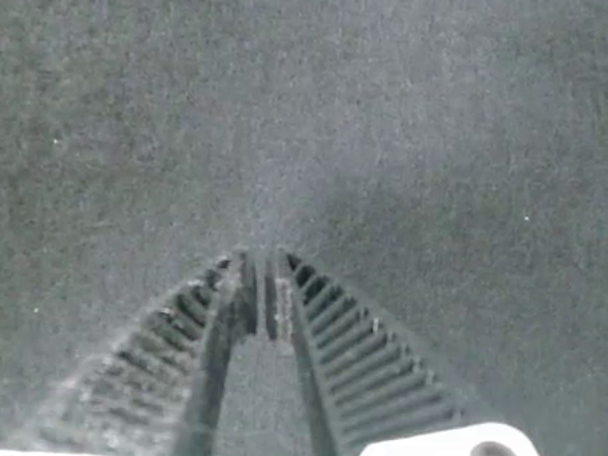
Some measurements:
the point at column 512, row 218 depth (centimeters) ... 17.8
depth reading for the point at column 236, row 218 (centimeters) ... 17.4
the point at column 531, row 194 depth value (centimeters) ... 17.8
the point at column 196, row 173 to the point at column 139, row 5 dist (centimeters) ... 5.4
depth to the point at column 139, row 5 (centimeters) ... 17.7
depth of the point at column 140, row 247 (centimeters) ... 17.2
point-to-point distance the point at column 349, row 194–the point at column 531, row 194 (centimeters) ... 5.4
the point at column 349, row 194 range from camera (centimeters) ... 17.6
